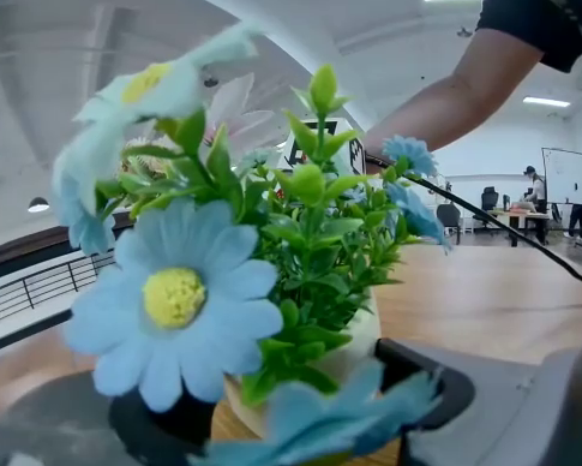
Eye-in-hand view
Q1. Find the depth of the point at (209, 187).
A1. 75mm.

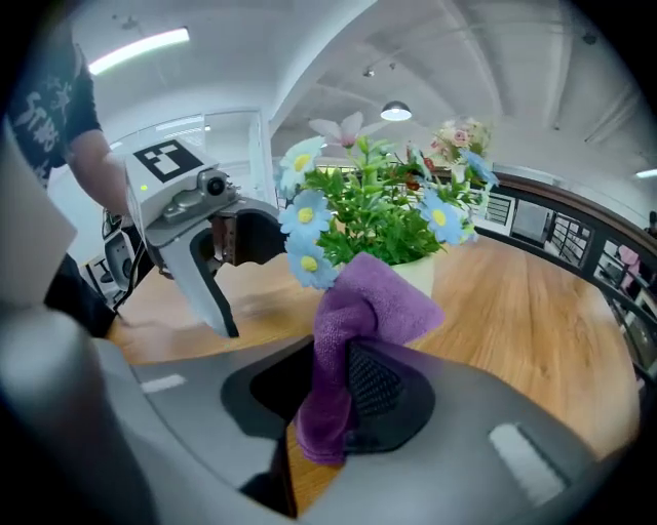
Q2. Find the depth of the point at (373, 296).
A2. 101mm.

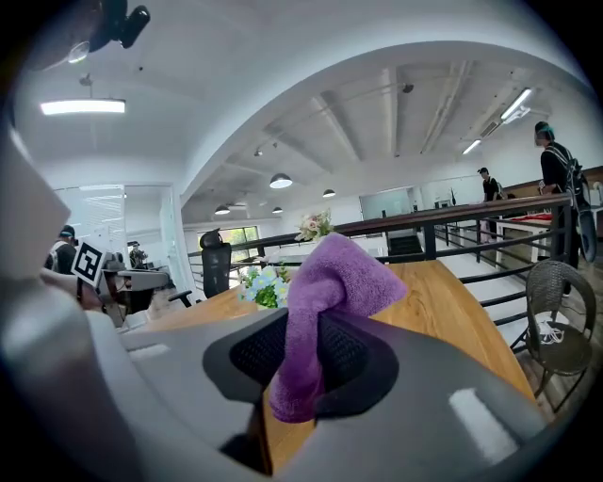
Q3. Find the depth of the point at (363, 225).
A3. 779mm.

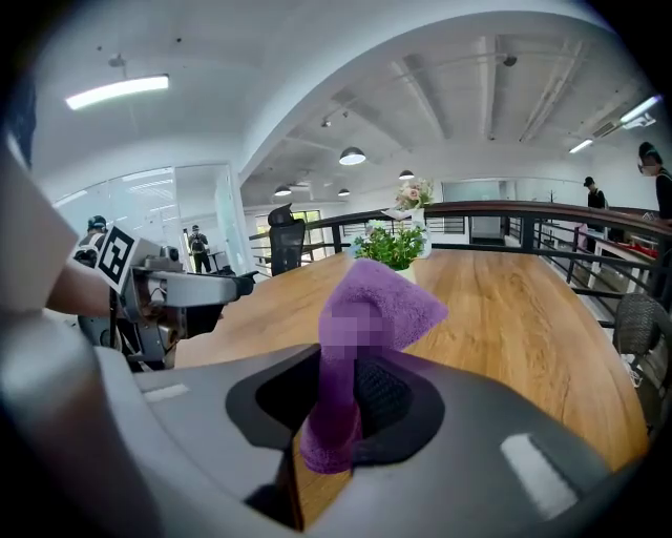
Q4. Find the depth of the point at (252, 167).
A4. 2236mm.

